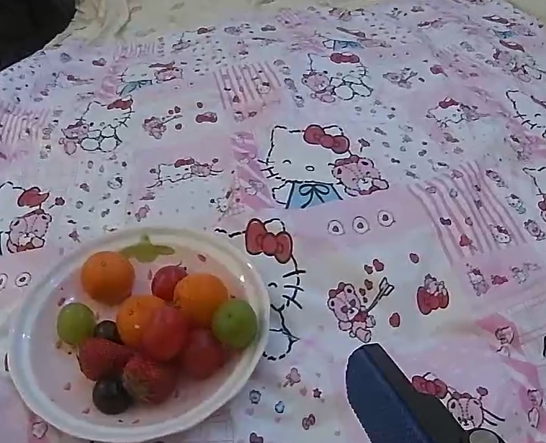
Query: What's the range from the camera to point (448, 213)?
[A] 24.4 inches [B] 42.0 inches [C] 72.4 inches [D] 14.2 inches
Result: [D] 14.2 inches
Query: Given 18 inches, is point (453, 318) nearer the camera than that?
[A] Yes [B] No
Result: [A] Yes
Query: What's the depth of point (75, 262) in this frame?
[A] 30.1 inches [B] 13.9 inches
Result: [B] 13.9 inches
